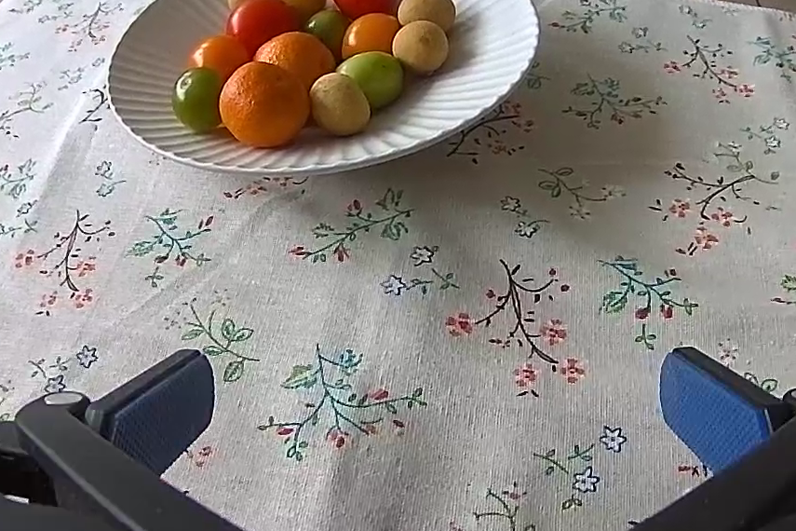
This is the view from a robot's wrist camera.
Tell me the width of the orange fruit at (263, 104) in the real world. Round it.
4 centimeters
